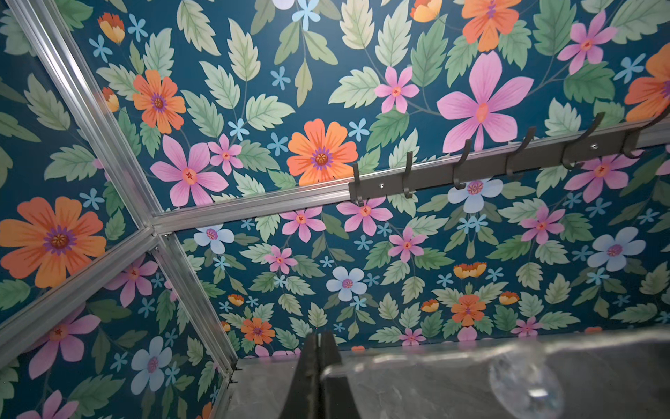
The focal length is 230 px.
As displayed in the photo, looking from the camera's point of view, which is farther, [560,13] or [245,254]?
[245,254]

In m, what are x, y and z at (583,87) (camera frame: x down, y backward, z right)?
(-0.165, -0.331, 0.368)

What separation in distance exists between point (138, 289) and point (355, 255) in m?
0.423

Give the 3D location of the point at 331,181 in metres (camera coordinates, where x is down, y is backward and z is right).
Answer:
(-0.051, -0.421, 0.013)

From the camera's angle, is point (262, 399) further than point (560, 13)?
Yes

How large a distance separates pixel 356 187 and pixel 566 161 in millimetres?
307

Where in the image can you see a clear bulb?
(521,386)

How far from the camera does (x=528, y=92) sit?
340 mm

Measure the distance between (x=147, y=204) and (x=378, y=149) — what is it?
447 mm

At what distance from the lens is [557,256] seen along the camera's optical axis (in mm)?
453

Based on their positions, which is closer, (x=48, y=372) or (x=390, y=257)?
(x=48, y=372)

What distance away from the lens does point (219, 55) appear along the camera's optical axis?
0.353 metres

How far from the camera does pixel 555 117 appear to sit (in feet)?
1.150

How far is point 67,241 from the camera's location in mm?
342

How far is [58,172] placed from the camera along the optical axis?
1.115 ft

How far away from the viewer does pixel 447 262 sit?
0.481 metres

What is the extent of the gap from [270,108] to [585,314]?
2.463 feet

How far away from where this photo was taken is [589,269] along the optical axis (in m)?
0.457
